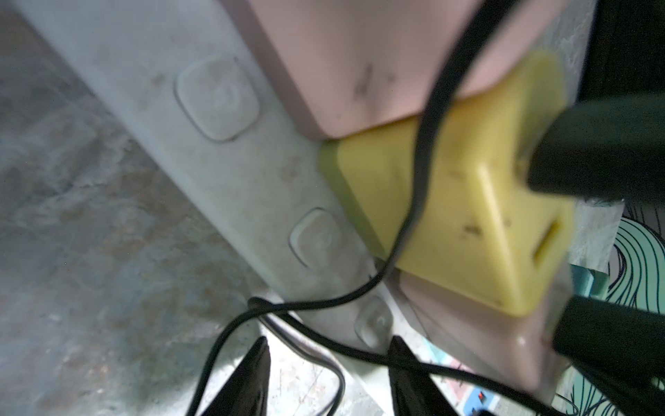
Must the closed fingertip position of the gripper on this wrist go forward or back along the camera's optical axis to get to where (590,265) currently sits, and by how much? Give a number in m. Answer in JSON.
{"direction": "forward", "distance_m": 0.243}

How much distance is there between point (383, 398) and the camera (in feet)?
0.328

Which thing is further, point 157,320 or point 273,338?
point 273,338

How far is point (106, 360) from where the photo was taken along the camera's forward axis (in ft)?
0.241

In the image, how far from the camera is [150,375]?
80 mm

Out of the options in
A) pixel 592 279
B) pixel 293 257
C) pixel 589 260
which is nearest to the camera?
pixel 293 257

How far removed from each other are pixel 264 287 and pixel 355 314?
38 mm

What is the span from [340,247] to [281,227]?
21mm

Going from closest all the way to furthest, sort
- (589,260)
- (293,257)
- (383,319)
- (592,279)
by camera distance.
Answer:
(293,257), (383,319), (592,279), (589,260)

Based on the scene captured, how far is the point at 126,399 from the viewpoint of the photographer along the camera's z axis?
0.078 meters

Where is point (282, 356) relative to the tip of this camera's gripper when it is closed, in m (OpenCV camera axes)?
(-0.021, 0.011, 0.010)

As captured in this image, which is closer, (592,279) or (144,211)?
(144,211)

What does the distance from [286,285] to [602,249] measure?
1.726 feet

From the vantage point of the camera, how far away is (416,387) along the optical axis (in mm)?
67

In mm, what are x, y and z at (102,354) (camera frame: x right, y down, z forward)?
(-71, 42, 73)

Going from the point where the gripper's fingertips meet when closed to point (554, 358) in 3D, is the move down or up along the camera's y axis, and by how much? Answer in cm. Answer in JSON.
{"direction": "up", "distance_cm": 1.8}

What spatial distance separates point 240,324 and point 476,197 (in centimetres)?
9.2

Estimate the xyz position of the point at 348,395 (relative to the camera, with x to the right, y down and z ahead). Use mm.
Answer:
(12, 97, 131)

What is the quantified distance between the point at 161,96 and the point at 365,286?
0.230 ft

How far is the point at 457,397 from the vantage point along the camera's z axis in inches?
5.30

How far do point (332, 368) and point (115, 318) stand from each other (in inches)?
3.74

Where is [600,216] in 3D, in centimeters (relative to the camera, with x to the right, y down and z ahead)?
(38.3, 0.6, 32.7)

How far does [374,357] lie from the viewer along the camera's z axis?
0.246ft

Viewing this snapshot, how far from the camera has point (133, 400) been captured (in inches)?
3.10

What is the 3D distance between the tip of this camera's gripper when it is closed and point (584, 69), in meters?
0.343

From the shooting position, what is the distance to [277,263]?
6.7 cm

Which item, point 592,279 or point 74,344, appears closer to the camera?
point 74,344
